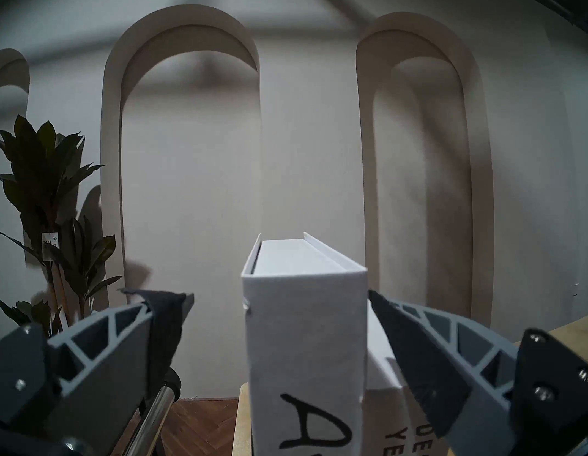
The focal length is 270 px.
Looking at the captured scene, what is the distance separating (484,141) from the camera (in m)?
1.43

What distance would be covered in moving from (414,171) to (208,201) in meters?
1.20

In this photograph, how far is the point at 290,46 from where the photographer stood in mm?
1258

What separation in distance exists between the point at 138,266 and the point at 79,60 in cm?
115.2

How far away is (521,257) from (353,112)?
1.30 m

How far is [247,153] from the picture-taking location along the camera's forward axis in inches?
56.64

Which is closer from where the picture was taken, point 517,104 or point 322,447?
point 322,447

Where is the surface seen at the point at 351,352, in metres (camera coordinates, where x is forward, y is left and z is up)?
(0.086, -0.019, -0.040)

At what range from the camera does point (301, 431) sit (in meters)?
0.09

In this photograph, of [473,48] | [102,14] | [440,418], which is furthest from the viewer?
[473,48]

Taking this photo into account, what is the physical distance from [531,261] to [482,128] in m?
0.85

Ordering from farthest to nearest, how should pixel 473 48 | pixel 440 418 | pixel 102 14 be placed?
pixel 473 48
pixel 102 14
pixel 440 418

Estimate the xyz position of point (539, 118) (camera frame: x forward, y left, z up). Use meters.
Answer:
(1.437, -1.573, 0.691)

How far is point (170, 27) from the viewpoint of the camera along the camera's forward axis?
4.383ft

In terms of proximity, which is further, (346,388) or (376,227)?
(376,227)

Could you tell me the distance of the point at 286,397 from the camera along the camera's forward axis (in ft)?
0.28

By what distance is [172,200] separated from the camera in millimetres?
1409

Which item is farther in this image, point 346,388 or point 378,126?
point 378,126

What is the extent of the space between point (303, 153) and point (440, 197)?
90.4 centimetres

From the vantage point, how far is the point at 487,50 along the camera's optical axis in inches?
54.44

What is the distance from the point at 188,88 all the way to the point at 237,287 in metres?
1.14

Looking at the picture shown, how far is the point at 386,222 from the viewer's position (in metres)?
1.55

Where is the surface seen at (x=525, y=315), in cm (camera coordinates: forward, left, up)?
(146.6, -143.5, -54.1)
